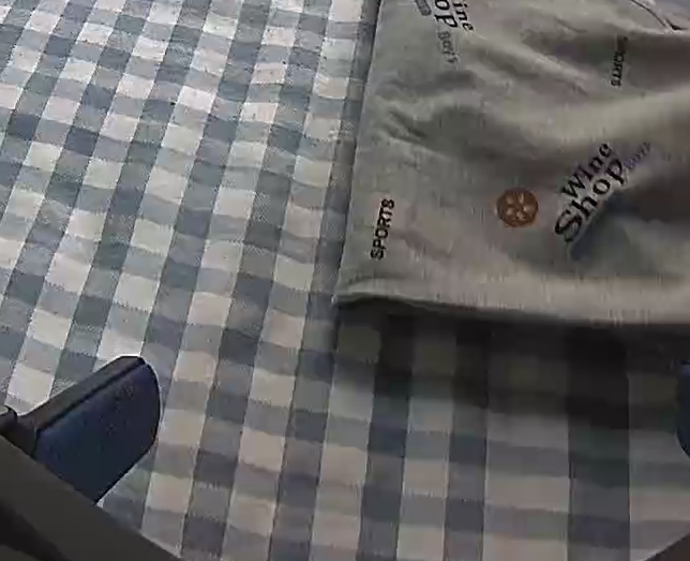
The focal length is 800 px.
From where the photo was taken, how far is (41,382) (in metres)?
0.29

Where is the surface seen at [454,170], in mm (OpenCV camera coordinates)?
(45, -45, 323)

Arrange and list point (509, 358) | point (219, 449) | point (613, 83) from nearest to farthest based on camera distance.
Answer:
point (219, 449) → point (509, 358) → point (613, 83)

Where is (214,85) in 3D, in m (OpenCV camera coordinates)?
(-0.061, -0.089, 0.362)

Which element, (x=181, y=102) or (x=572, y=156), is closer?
(x=572, y=156)

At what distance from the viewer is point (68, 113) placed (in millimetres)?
343

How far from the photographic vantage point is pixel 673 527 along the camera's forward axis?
287 mm

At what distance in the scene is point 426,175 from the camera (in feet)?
1.05

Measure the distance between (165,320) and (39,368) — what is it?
0.174 ft

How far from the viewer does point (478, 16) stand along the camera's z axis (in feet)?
1.16

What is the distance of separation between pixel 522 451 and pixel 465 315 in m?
0.06

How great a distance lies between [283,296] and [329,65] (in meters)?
0.12

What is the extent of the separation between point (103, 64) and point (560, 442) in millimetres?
263

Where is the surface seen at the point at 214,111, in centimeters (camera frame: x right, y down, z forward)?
(-6.0, -7.5, 35.5)

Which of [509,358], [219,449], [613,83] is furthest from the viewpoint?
[613,83]

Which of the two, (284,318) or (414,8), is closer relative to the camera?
(284,318)

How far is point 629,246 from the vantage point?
313 millimetres

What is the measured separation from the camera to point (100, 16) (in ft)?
1.22

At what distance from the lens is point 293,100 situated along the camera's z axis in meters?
0.36

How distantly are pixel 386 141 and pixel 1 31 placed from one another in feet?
0.67

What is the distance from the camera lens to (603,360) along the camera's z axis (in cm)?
31.8

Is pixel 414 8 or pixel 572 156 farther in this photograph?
pixel 414 8

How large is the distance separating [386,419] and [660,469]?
11.2cm
